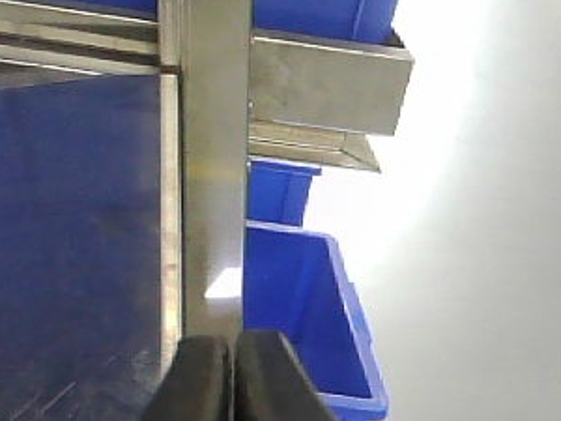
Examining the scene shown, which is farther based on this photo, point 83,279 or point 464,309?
point 464,309

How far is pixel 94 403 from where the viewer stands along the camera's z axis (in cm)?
34.1

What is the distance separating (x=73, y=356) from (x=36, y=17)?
0.37 m

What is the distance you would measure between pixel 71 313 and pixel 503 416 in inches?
50.73

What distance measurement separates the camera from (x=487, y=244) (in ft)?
6.69

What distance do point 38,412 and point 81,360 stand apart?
3.3cm

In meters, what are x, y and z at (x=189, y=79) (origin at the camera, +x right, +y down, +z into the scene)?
(-0.064, -0.093, 0.647)

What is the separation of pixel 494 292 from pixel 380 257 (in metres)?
0.24

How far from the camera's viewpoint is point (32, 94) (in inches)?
23.37

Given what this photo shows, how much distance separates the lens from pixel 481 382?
1.63 m

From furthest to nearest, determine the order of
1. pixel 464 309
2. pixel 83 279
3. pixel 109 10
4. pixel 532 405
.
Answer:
pixel 464 309 → pixel 532 405 → pixel 109 10 → pixel 83 279

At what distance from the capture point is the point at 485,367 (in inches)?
65.59

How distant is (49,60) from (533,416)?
1.16 m

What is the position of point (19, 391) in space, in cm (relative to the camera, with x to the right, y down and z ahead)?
(-9.7, 6.8, 34.5)

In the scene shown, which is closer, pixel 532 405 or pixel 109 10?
pixel 109 10

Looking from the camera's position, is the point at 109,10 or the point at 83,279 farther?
the point at 109,10

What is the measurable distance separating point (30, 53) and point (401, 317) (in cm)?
123.9

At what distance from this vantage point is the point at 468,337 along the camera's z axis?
5.710 feet

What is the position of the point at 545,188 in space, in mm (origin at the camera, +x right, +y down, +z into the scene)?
(639, -55, 2285)

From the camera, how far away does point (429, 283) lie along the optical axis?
1.90m

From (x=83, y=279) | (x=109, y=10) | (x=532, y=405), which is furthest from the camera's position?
(x=532, y=405)

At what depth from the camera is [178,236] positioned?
45.4 cm

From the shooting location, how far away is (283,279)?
1312 millimetres
